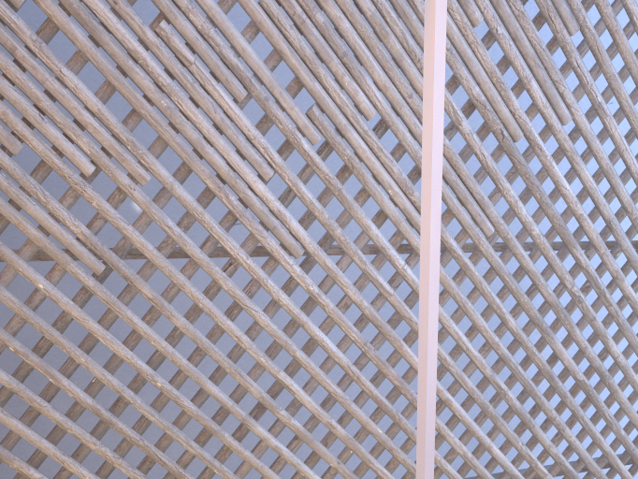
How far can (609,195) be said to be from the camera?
2747mm

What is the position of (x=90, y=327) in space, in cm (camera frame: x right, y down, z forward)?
(-57, 21, 205)

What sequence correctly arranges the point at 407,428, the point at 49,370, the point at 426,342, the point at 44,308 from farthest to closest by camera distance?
the point at 44,308 > the point at 407,428 > the point at 49,370 > the point at 426,342

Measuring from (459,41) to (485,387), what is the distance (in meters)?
0.96

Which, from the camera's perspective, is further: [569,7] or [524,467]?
[524,467]

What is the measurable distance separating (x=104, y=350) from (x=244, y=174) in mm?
1425

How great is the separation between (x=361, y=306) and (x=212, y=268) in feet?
1.46

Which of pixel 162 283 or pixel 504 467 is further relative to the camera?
pixel 162 283

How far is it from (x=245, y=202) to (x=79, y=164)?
16.1 inches

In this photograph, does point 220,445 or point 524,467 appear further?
point 524,467

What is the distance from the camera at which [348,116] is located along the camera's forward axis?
233 cm

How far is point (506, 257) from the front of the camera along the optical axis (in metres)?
2.59

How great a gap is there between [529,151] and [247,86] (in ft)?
2.99

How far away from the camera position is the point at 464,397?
12.4 feet

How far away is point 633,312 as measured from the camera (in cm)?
282

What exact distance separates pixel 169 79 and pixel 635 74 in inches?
56.2

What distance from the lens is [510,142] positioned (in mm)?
2514

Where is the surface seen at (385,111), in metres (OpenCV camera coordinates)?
(0.18, -0.31, 2.36)

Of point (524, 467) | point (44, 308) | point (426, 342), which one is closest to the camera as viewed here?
point (426, 342)

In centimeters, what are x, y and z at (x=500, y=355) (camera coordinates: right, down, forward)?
(58, 34, 253)

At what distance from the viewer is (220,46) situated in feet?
7.19

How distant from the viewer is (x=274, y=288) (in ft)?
7.31

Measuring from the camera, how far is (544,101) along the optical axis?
256 cm
